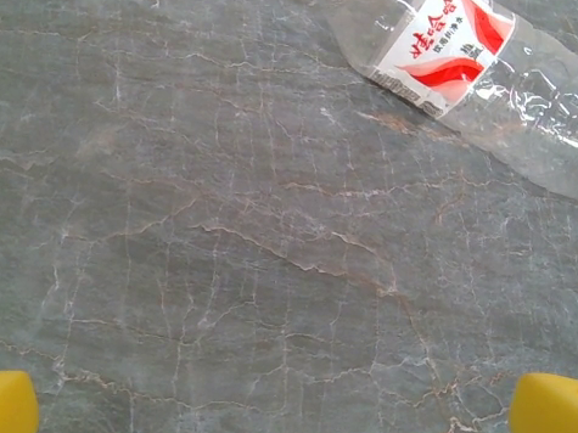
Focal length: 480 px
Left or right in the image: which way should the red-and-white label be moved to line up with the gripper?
left

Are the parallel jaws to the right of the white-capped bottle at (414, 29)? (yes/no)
No.

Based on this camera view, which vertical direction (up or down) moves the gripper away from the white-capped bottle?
down

